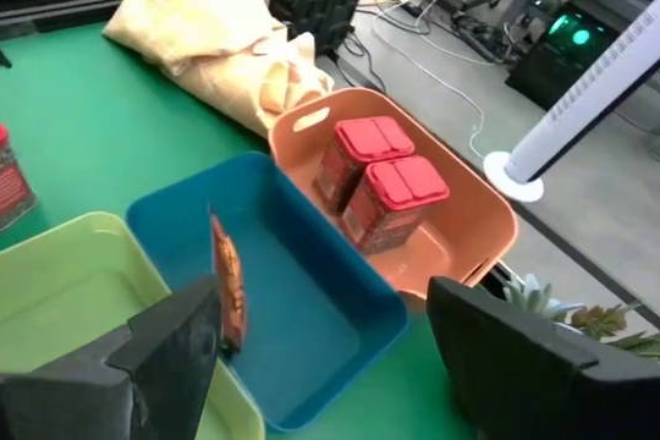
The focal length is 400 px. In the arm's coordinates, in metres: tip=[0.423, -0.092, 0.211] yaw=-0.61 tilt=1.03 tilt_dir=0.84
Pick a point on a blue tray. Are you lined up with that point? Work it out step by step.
Blue tray: pixel (311, 293)
Where the gripper would land if it went straight down: (260, 409)
Error right in the picture ≈ 0.047 m
Error up in the picture ≈ 0.109 m
Picture right, in the arm's axes = (cos(yaw), sin(yaw)) = (cos(-0.61), sin(-0.61)) = (0.820, -0.573)
Picture up, in the arm's axes = (-sin(yaw), cos(yaw)) = (0.573, 0.820)
Move = error right × picture right + error up × picture up = 0.047 × (0.820, -0.573) + 0.109 × (0.573, 0.820) = (0.101, 0.062) m
Goal = tip + move = (0.423, -0.092) + (0.101, 0.062) = (0.524, -0.030) m
Distance to move = √(0.101² + 0.062²) = 0.119 m
Lined up (within 0.02 m)? 0.119 ≥ 0.02, so no
